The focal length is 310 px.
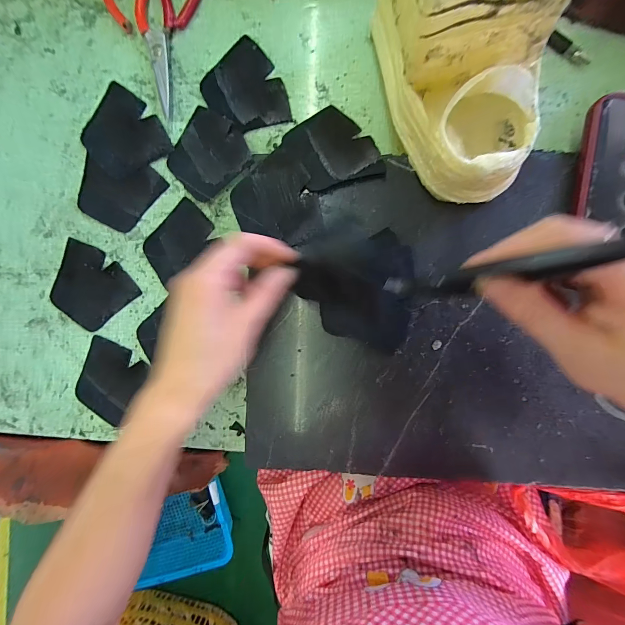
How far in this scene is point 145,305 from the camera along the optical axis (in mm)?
329

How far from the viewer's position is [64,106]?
0.33 metres

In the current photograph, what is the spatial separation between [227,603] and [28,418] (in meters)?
1.23

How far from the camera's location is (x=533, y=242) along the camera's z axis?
15.0 centimetres

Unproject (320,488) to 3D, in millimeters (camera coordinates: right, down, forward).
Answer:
(10, 211, 377)

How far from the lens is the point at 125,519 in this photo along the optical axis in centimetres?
22.8

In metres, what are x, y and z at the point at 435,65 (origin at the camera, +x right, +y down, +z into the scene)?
(0.090, -0.181, 0.230)

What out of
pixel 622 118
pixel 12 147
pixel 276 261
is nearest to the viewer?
pixel 276 261

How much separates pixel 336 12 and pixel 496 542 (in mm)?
573

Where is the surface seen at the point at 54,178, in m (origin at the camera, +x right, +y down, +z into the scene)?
(-0.271, -0.141, 0.329)

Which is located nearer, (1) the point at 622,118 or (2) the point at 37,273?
(1) the point at 622,118

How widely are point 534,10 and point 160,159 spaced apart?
32.5 cm

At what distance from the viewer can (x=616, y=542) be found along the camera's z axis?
1.485 ft

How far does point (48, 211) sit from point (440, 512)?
52.4 cm

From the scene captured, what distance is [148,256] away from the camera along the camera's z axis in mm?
325

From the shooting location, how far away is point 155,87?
0.32 meters

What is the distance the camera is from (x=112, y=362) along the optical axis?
0.33m

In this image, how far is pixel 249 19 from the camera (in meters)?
0.32

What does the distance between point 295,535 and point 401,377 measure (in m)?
0.26

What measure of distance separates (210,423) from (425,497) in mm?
247

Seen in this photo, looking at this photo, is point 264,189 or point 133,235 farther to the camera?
point 133,235

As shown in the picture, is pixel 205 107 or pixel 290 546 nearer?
pixel 205 107

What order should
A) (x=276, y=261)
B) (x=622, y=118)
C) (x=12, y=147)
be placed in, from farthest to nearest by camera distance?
(x=12, y=147), (x=622, y=118), (x=276, y=261)
